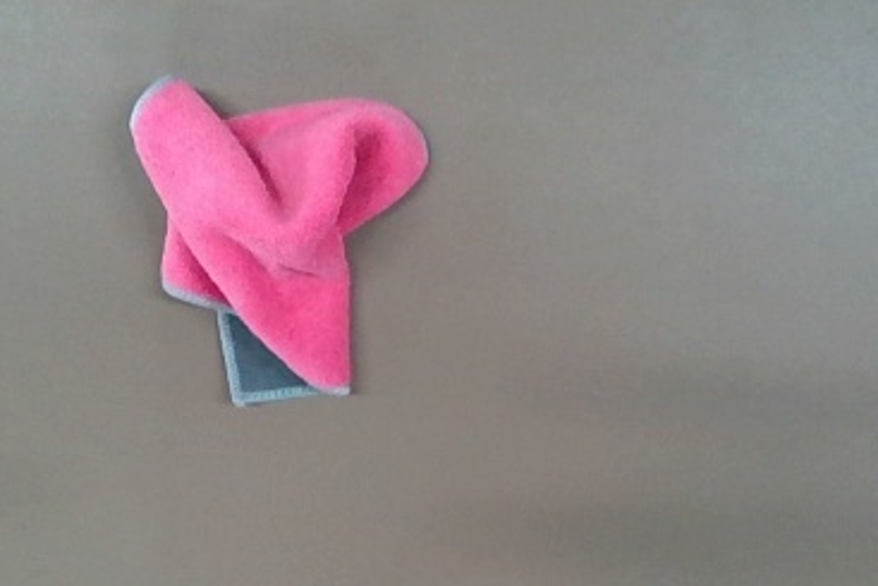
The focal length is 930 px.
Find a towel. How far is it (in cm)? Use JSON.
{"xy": [264, 192], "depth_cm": 47.3}
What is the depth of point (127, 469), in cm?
56.8
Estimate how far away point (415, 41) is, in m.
0.509
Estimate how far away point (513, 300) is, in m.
0.546
